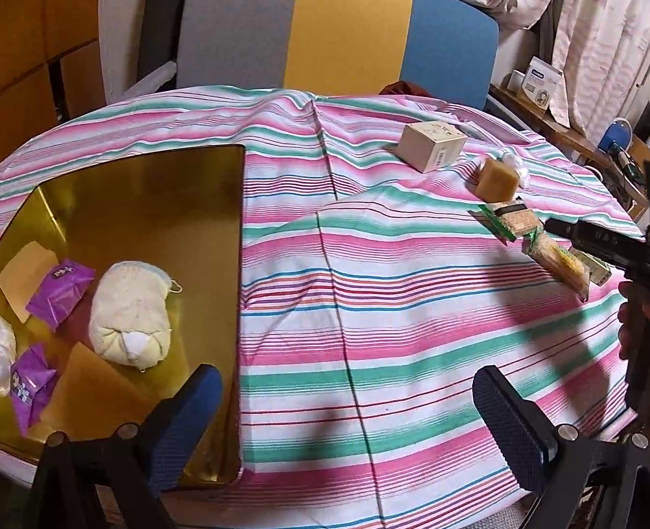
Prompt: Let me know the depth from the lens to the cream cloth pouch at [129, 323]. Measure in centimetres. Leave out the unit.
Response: 15

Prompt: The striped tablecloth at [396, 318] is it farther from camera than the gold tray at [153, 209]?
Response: No.

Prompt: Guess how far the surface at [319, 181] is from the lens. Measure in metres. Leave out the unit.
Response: 0.32

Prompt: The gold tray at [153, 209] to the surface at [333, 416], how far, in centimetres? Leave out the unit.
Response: 26

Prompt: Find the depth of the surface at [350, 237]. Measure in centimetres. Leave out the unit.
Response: 26

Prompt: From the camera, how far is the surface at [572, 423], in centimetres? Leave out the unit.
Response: 17

